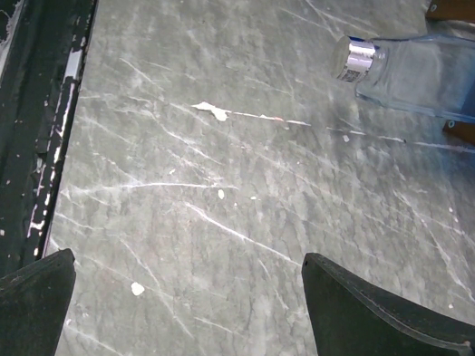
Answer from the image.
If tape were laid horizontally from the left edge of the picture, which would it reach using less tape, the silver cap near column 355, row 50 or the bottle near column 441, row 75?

the silver cap

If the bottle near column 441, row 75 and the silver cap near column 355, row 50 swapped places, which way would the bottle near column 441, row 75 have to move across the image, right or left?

left

